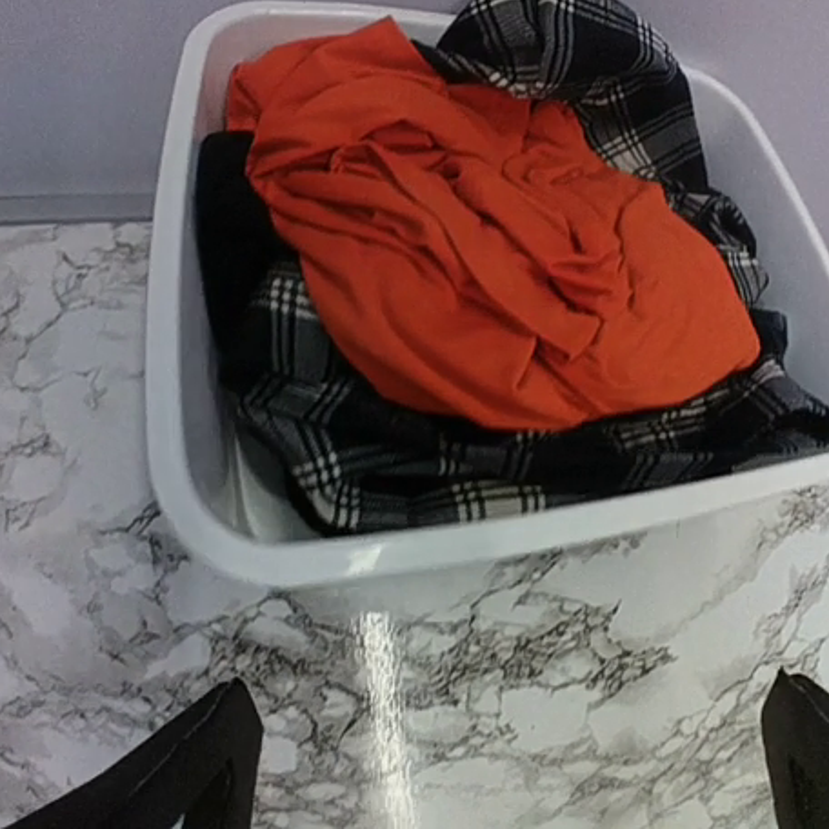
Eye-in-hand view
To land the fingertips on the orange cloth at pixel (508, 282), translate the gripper 0.1 cm left, 3.1 cm up and 17.6 cm forward.
